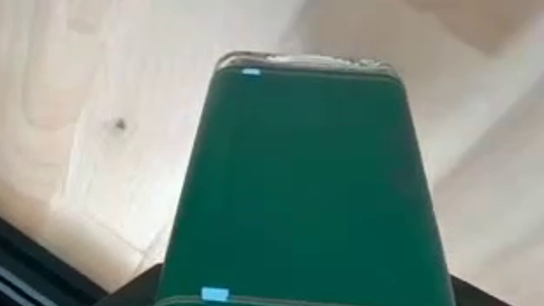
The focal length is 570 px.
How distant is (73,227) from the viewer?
24.5cm

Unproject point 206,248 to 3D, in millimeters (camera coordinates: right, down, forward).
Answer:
(-9, 13, 78)

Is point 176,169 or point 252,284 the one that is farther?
point 176,169

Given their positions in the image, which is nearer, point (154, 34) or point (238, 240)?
point (238, 240)

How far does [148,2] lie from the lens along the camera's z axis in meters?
0.172

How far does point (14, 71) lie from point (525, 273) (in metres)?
0.187

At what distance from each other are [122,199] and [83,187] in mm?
18

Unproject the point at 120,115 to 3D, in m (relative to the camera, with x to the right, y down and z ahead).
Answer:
(-0.053, -0.013, 0.200)

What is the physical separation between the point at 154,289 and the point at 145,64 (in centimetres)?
11.0

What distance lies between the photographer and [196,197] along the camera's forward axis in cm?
8.6

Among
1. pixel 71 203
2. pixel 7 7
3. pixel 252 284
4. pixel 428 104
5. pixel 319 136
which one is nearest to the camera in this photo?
pixel 252 284

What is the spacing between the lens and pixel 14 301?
0.269 meters

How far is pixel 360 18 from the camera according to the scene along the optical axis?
0.153 m

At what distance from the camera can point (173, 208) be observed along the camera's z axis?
0.712ft

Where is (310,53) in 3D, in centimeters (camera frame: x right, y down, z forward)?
(1.1, -2.8, 16.3)

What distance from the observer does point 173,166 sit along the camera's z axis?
0.671 ft

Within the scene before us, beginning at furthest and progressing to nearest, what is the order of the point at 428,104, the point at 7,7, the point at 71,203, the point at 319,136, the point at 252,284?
the point at 71,203 > the point at 7,7 > the point at 428,104 > the point at 319,136 > the point at 252,284

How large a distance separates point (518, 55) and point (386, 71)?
44 mm

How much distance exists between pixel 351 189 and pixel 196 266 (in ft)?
0.091

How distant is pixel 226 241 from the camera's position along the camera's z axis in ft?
0.258

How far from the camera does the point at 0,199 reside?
25.1 centimetres

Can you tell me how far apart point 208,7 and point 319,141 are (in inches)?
3.27

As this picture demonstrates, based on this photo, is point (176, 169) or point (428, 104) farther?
point (176, 169)
